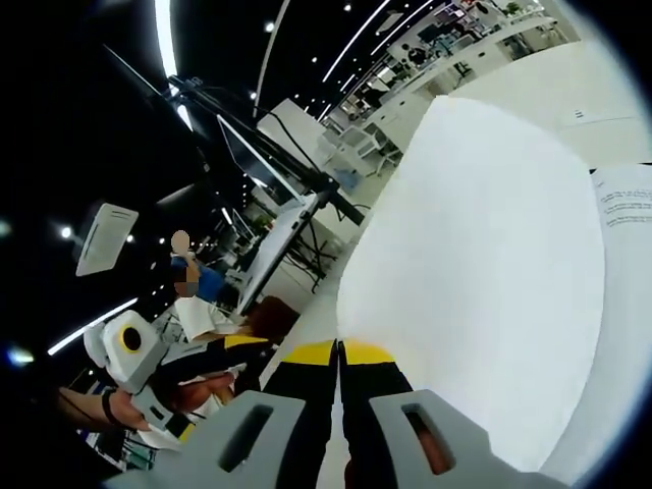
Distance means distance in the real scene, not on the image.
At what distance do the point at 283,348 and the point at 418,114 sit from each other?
2.464 metres

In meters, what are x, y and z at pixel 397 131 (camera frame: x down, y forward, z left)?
(-1.422, 2.256, -0.765)

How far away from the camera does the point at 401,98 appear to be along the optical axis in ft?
6.604

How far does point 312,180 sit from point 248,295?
30.6 centimetres

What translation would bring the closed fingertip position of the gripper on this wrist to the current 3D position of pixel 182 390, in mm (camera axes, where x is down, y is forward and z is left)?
(91, 25, 168)

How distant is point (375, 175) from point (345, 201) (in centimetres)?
304.1

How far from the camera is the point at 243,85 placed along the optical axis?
2.585m

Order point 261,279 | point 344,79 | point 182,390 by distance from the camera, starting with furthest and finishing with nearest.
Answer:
point 344,79
point 261,279
point 182,390

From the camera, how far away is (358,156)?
313.8 centimetres

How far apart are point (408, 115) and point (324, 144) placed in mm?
1881

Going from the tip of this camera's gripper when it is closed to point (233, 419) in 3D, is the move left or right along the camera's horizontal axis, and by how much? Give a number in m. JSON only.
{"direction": "left", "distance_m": 0.034}

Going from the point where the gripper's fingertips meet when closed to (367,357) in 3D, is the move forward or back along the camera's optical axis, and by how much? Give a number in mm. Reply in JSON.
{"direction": "back", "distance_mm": 33}

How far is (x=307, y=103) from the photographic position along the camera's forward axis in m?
4.361

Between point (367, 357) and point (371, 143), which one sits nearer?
point (367, 357)

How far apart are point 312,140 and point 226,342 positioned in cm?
442.0

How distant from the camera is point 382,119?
2.246 m

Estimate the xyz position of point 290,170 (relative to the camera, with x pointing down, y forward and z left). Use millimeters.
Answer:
(-197, 506, 109)

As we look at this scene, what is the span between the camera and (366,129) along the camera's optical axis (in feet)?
8.881

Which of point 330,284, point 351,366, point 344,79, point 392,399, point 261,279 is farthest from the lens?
point 344,79

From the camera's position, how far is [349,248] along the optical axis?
0.470m

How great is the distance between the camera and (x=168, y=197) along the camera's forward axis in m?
1.130

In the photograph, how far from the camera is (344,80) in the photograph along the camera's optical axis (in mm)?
4276

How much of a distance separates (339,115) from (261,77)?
2368 mm

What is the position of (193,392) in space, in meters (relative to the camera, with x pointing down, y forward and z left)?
(0.153, 0.154, 0.151)

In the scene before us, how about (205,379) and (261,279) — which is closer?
(205,379)

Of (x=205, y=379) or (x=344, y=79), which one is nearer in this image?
(x=205, y=379)

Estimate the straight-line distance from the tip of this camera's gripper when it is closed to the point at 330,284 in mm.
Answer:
300
